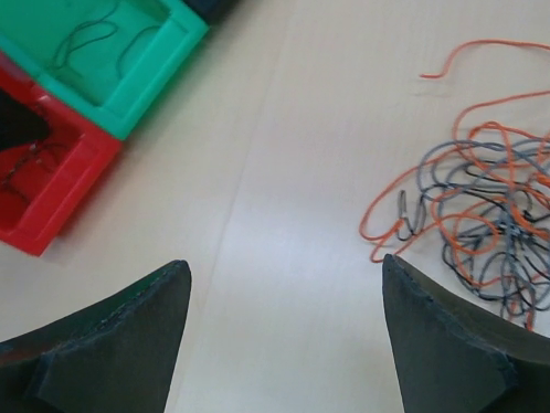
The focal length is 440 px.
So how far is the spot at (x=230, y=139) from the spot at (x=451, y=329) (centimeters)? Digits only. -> 29.9
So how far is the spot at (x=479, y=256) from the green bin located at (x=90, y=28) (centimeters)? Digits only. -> 43.5
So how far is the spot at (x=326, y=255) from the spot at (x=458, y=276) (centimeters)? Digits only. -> 8.8
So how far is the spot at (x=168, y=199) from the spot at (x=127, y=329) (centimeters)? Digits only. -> 28.1
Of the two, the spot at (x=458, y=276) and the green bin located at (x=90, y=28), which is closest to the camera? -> spot at (x=458, y=276)
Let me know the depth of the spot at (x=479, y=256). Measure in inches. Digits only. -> 10.4
